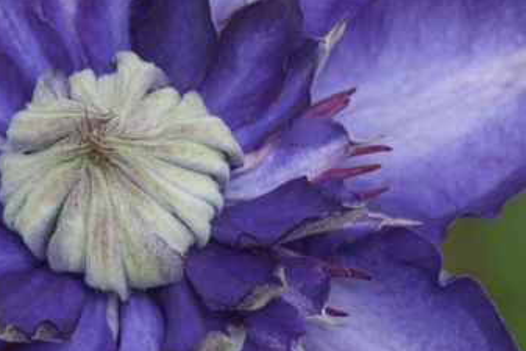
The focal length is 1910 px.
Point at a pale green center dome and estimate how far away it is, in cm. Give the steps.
Position in the image: (116, 175)
Edge pixels: (3, 178), (241, 159)
Apparent size = sqrt((241 - 3)**2 + (178 - 159)**2) = 239 px
Actual size ~ 2.9 cm
Depth = focal length * actual size / apparent size = 1910 * 2.9 / 239 = 23.2 cm
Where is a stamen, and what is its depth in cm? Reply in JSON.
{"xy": [331, 105], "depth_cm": 24.2}
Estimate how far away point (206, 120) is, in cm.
23.4
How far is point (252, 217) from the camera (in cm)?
23.1
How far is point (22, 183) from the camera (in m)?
0.23
